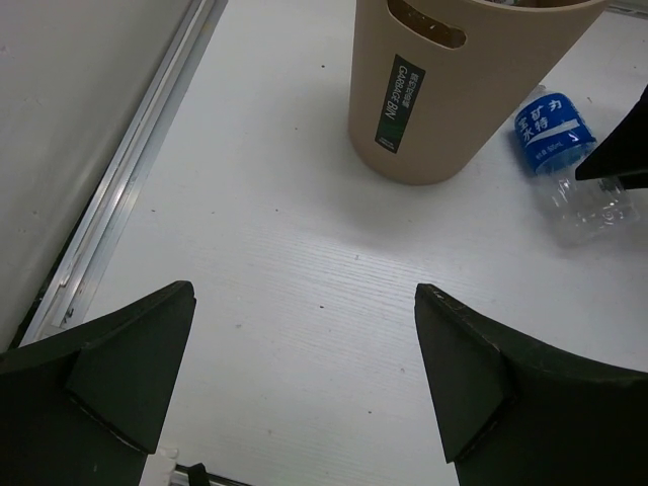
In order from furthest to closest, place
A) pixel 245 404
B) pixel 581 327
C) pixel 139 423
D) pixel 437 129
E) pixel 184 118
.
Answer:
pixel 184 118
pixel 581 327
pixel 245 404
pixel 437 129
pixel 139 423

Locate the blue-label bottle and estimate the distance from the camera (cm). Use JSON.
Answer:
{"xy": [555, 130], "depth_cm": 43.0}

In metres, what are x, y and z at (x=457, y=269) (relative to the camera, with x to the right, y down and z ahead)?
(0.153, 0.025, 0.431)

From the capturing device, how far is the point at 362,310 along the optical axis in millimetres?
414

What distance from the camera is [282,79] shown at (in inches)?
20.06

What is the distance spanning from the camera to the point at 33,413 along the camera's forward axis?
0.222 ft

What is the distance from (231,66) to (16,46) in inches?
9.19

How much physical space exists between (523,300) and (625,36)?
0.428m

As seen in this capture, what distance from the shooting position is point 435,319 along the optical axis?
0.400ft

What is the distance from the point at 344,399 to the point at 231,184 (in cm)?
26.3

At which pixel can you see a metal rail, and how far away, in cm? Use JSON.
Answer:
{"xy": [131, 172], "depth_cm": 48.2}

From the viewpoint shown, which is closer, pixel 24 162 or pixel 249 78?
pixel 24 162

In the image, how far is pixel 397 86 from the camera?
1.067ft

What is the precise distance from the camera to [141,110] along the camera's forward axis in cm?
51.9

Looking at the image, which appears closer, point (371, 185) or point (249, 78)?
point (371, 185)

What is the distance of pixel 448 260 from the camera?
43.4 cm

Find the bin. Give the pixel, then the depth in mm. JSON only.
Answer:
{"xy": [446, 101], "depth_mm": 317}

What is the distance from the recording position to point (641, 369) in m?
0.403

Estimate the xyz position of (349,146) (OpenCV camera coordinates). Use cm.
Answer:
(4.0, -12.1, 47.9)

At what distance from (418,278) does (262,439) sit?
22.4 centimetres
